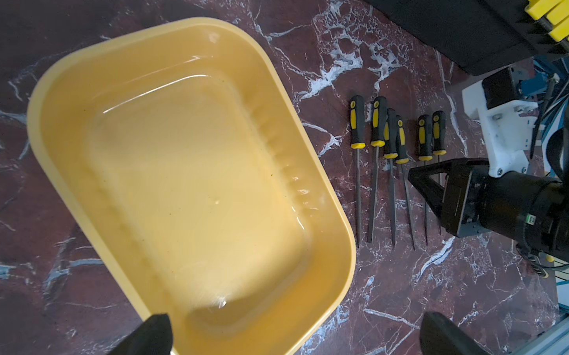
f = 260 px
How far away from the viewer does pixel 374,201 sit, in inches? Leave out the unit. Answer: 13.2
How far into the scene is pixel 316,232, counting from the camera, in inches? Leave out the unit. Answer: 11.0
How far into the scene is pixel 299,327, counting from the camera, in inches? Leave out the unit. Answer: 8.7
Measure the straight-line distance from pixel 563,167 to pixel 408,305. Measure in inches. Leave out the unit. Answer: 9.7
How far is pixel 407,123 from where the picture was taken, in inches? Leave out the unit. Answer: 14.9
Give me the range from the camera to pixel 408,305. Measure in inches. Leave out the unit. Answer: 13.8
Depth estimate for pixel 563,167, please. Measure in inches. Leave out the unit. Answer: 6.9
